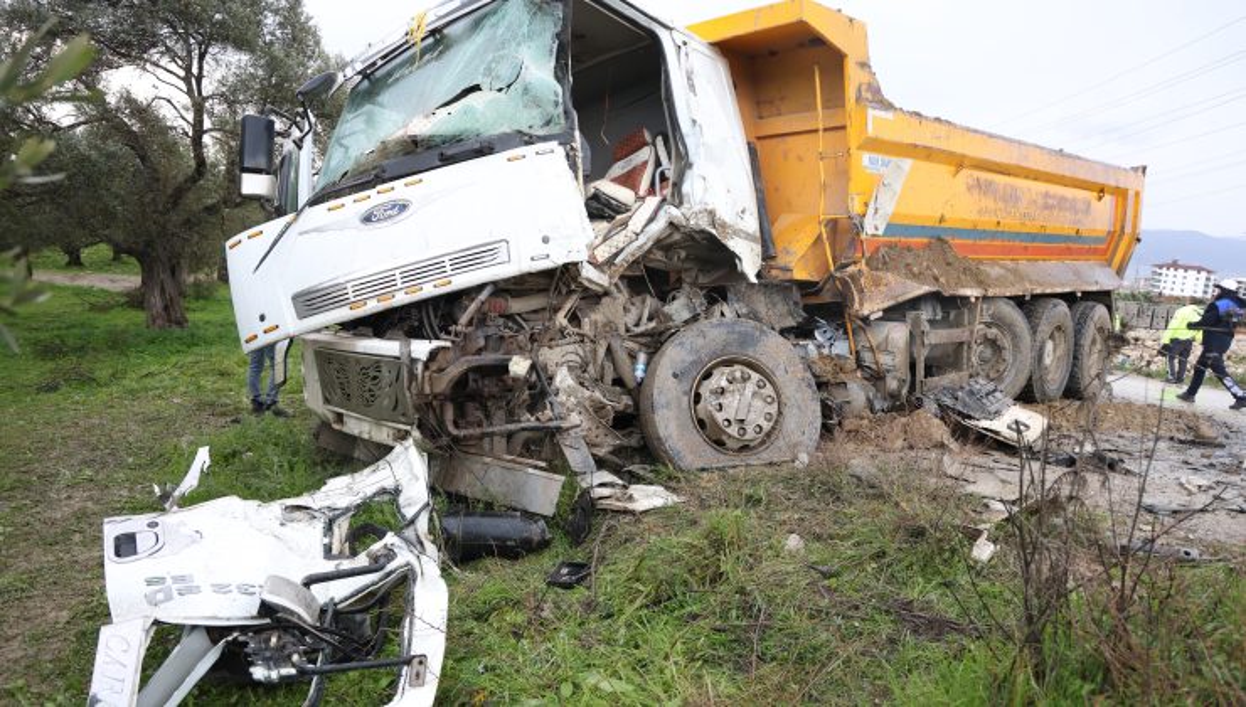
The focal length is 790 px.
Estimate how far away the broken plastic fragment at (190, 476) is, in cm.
332.6
